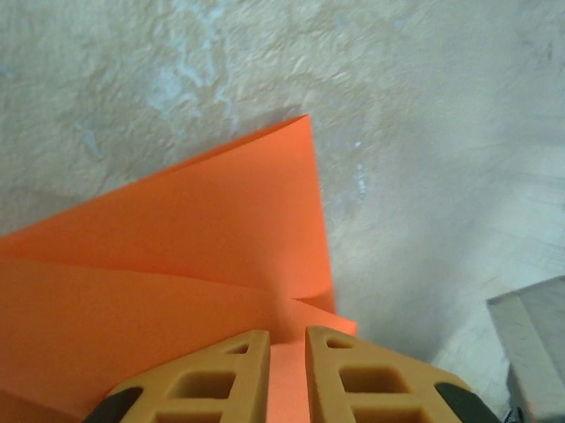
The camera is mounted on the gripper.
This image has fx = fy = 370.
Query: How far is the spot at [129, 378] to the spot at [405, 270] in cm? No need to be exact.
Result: The distance is about 11 cm.
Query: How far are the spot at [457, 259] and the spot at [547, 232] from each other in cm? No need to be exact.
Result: Straight line: 21 cm.
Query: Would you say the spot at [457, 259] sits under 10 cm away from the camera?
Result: no
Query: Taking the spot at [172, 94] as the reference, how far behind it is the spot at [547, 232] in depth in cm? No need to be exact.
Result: Approximately 27 cm.
